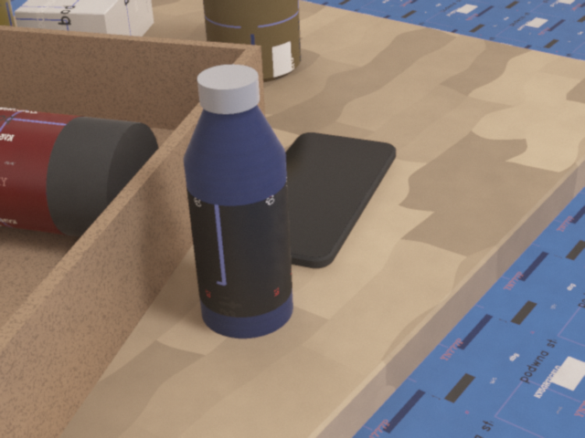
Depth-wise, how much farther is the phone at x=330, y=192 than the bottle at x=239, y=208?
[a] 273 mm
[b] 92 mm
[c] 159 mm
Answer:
[c] 159 mm
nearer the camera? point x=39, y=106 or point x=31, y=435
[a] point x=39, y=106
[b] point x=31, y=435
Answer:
[b] point x=31, y=435
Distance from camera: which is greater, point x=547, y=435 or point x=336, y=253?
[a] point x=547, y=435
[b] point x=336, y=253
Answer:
[a] point x=547, y=435
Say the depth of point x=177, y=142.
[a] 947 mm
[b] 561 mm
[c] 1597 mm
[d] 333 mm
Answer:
[b] 561 mm
